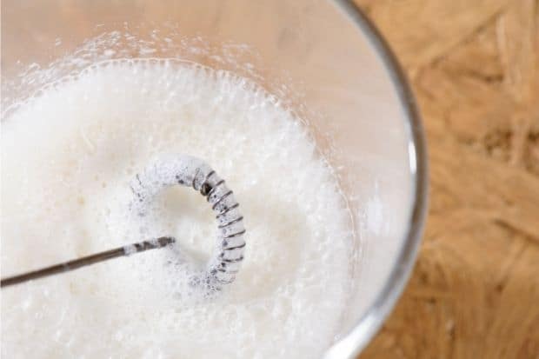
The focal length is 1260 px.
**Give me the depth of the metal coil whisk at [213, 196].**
20.4cm

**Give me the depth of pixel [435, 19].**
23.8cm

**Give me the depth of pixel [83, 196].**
22.0cm

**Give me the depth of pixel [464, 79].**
23.5cm

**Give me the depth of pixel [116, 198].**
22.0cm

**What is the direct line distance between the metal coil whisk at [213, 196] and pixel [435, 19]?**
6.2cm

